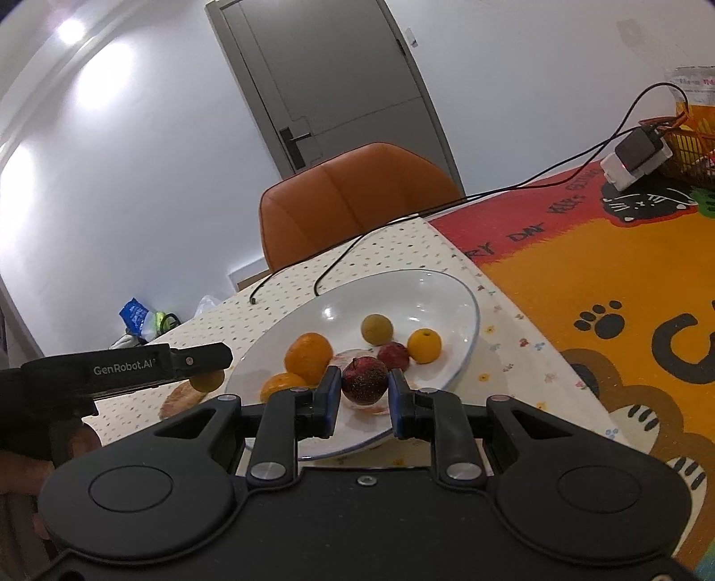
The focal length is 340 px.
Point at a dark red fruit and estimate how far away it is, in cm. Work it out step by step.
Location: (366, 374)
Edges: (364, 356), (364, 405)
Size in pixels = 405 − 356 = 49 px
Real size ≈ 2.0 cm
Distance from the camera = focal length × real size ÷ size in pixels = 340 × 2.0 ÷ 49 = 13.9 cm
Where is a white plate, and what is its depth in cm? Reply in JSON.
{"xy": [415, 299], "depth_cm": 29.0}
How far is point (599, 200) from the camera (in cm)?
36.6
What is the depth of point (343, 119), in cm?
155.5
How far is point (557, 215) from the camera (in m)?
0.38
